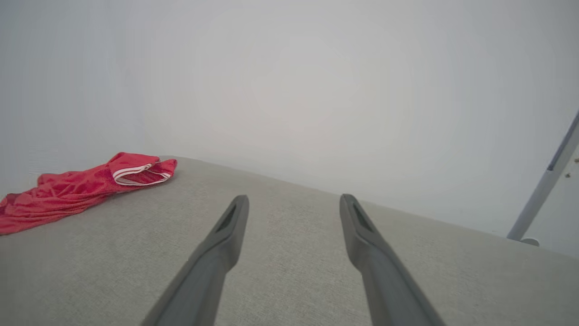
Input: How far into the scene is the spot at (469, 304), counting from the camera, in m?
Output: about 0.258 m
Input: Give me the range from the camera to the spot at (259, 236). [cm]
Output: about 34.5 cm
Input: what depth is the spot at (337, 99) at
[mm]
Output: about 579 mm
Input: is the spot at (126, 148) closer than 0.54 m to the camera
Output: no
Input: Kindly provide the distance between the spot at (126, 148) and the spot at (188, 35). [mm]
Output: about 631 mm
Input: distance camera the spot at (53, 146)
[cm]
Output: about 79.7 cm
